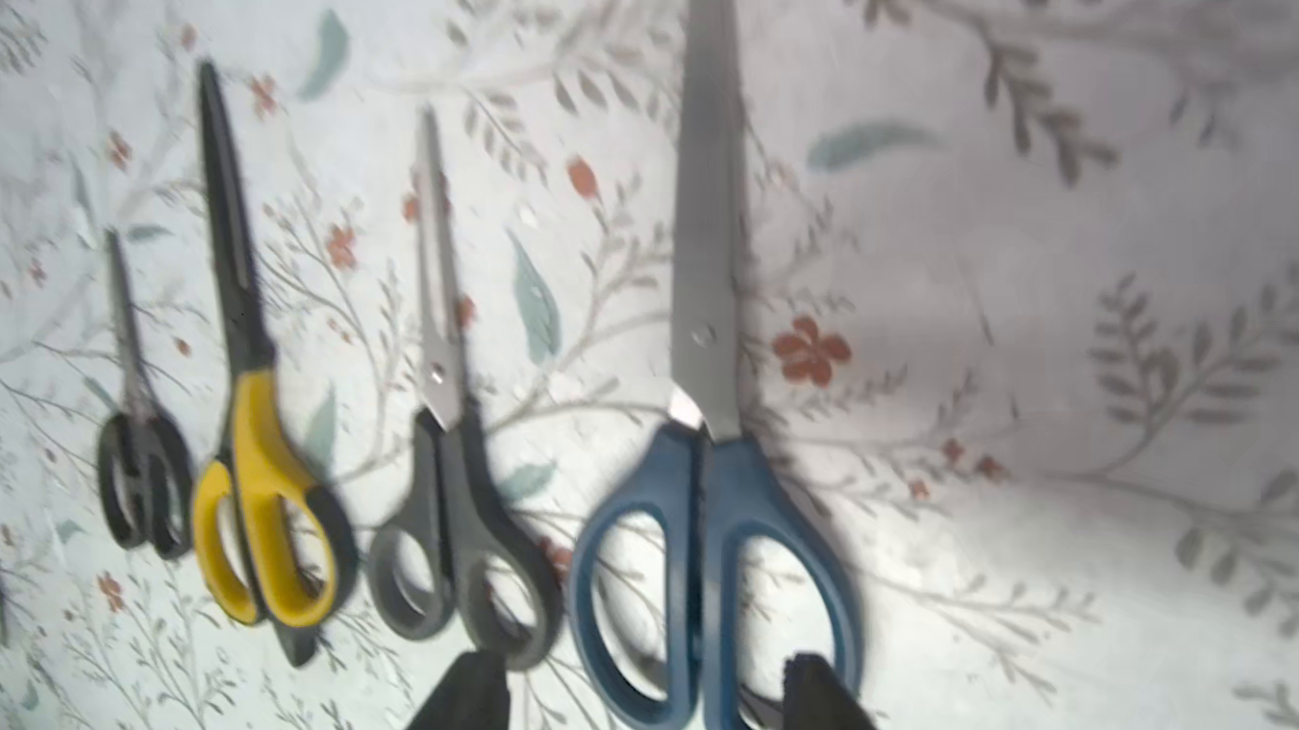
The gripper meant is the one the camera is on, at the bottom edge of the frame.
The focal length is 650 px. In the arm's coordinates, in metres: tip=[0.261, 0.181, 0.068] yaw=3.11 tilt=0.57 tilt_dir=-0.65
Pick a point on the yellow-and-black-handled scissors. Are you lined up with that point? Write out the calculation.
Yellow-and-black-handled scissors: pixel (257, 475)
Going straight down, the gripper lands at: (741, 554)
Gap right in the picture ≈ -0.160 m
Gap up in the picture ≈ -0.011 m, ignoring height (the point only appears above the landing spot because of the viewpoint)
Picture right, in the arm's axes = (cos(yaw), sin(yaw)) = (cos(3.11), sin(3.11)) = (-1.000, 0.032)
Picture up, in the arm's axes = (-sin(yaw), cos(yaw)) = (-0.032, -1.000)
Move = gap right * picture right + gap up * picture up = -0.160 * (-1.000, 0.032) + (-0.011) * (-0.032, -1.000) = (0.160, 0.006) m
Target = tip + move = (0.261, 0.181) + (0.160, 0.006) = (0.421, 0.187) m
Length of the move = sqrt(0.160^2 + 0.006^2) = 0.160 m
Lined up (within 0.02 m)? 0.160 >= 0.02, so no
